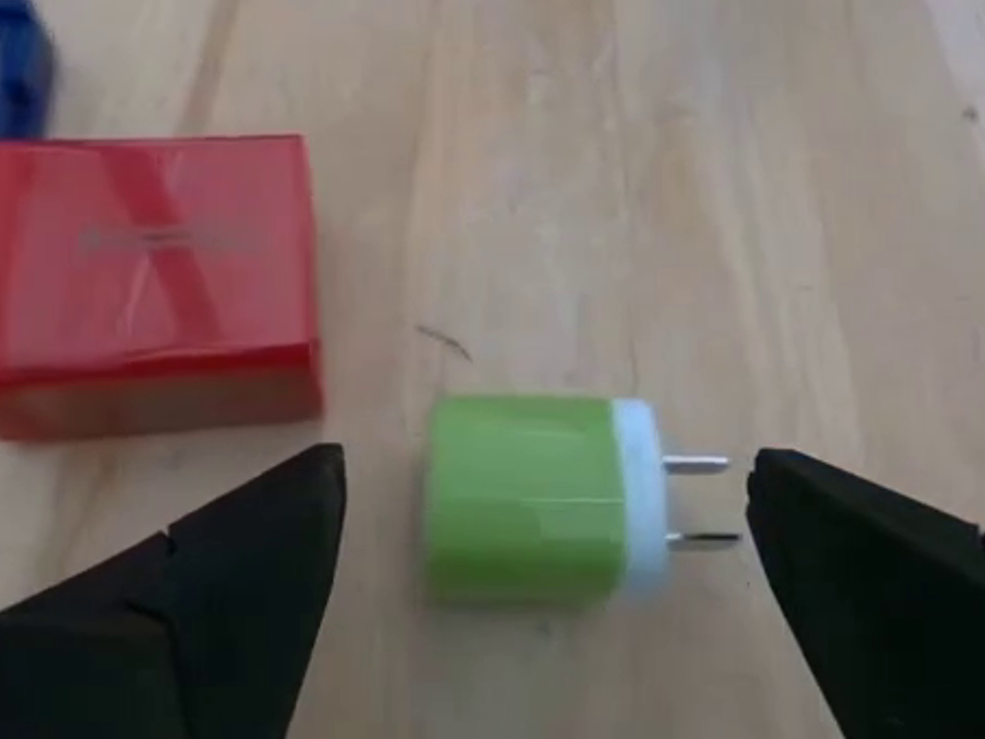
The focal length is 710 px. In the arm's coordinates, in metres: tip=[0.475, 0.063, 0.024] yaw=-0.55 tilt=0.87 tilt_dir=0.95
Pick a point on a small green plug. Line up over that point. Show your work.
Small green plug: at (534, 495)
Going straight down, the gripper lands at: (543, 473)
Gap right in the picture: about -0.002 m
Gap up in the picture: about -0.004 m
Picture right, in the arm's axes = (cos(yaw), sin(yaw)) = (cos(-0.55), sin(-0.55)) = (0.853, -0.523)
Picture up, in the arm's axes = (-sin(yaw), cos(yaw)) = (0.523, 0.853)
Move = gap right * picture right + gap up * picture up = -0.002 * (0.853, -0.523) + (-0.004) * (0.523, 0.853) = (-0.004, -0.002) m
Target = tip + move = (0.475, 0.063) + (-0.004, -0.002) = (0.471, 0.061) m
Distance to move = sqrt((-0.004)^2 + (-0.002)^2) = 0.004 m
Lined up before the move (within 0.02 m)? 0.004 < 0.02, so yes
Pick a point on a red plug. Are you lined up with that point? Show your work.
Red plug: at (123, 282)
Going straight down, the gripper lands at: (543, 473)
Gap right in the picture: about -0.065 m
Gap up in the picture: about 0.024 m
Picture right, in the arm's axes = (cos(yaw), sin(yaw)) = (cos(-0.55), sin(-0.55)) = (0.853, -0.523)
Picture up, in the arm's axes = (-sin(yaw), cos(yaw)) = (0.523, 0.853)
Move = gap right * picture right + gap up * picture up = -0.065 * (0.853, -0.523) + 0.024 * (0.523, 0.853) = (-0.043, 0.054) m
Target = tip + move = (0.475, 0.063) + (-0.043, 0.054) = (0.432, 0.117) m
Distance to move = sqrt((-0.043)^2 + 0.054^2) = 0.069 m
Lined up (within 0.02 m)? 0.069 >= 0.02, so no
